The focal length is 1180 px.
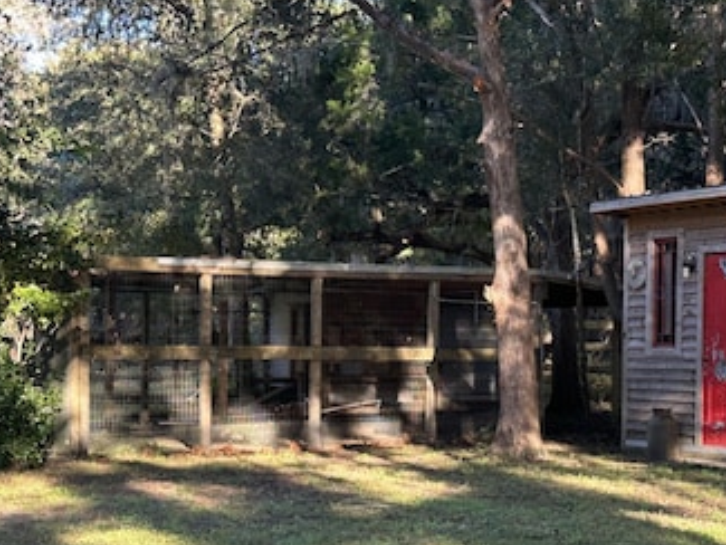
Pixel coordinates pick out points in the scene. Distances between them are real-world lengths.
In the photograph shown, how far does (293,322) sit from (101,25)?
172 inches

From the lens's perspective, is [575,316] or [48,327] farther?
[575,316]

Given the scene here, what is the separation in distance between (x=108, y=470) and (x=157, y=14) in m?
11.4

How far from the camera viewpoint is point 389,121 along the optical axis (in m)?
19.1

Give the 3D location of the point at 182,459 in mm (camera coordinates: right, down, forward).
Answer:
(-1942, 2013, 12795)

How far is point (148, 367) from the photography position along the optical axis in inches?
517

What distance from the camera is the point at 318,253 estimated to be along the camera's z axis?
20.1 metres

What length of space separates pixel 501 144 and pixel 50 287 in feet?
16.7

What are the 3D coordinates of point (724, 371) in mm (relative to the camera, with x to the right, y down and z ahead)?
(4010, 1096, 12809)

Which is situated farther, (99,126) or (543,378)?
(99,126)

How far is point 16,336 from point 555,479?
17.8 feet

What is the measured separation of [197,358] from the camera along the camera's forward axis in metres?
13.2

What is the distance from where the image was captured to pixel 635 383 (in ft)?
45.6

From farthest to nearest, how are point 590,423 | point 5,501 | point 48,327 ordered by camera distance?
point 590,423, point 48,327, point 5,501

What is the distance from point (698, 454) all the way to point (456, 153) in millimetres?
7887

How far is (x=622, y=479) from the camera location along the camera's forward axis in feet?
36.1

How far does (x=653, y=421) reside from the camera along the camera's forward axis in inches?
518

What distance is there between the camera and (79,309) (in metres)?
12.5

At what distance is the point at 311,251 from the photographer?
20235mm

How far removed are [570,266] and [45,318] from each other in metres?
12.9

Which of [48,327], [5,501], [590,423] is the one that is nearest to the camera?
[5,501]

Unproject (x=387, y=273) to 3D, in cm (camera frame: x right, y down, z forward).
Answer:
(30, 2, 1418)

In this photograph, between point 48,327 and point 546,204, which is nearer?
point 48,327
